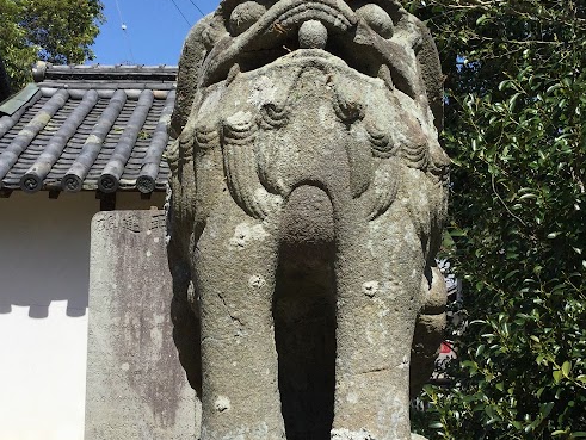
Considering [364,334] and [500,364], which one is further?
[500,364]

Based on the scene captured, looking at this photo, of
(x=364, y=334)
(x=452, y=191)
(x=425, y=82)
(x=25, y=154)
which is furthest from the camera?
(x=25, y=154)

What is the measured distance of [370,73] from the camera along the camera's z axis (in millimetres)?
2279

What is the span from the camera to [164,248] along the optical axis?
152 inches

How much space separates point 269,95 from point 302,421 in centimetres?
101

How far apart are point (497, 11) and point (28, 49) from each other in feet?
37.0

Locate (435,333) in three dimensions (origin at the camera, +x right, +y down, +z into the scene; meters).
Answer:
(0.40, 0.32, 2.31)

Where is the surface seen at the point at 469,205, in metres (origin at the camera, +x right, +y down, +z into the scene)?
(0.97, -0.08, 4.54)

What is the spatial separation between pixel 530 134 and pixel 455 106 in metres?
1.14

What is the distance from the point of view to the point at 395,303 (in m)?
2.01

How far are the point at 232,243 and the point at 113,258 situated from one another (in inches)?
79.8

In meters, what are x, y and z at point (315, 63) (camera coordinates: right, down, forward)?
(0.06, -0.39, 2.07)

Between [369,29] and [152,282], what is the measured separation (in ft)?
6.62

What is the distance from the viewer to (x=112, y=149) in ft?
22.0

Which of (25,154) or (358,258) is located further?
(25,154)

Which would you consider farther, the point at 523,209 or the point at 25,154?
the point at 25,154

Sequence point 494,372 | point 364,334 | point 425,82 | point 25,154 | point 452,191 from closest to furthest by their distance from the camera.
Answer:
point 364,334 → point 425,82 → point 494,372 → point 452,191 → point 25,154

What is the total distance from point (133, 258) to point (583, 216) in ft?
6.98

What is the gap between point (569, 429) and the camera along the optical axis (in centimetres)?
341

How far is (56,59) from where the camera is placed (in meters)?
15.2

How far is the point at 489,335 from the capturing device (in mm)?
3826

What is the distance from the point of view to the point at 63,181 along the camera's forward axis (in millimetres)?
5885

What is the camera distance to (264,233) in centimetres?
201
